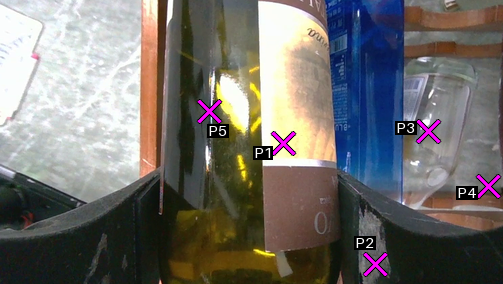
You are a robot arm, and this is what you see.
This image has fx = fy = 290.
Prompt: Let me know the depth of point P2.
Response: 8.0cm.

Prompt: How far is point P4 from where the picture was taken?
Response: 40.5cm.

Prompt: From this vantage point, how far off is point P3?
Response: 35.7cm.

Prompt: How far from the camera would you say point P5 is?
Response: 10.7cm.

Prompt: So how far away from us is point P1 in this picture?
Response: 10.6cm.

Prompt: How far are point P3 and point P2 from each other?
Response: 33.8cm.

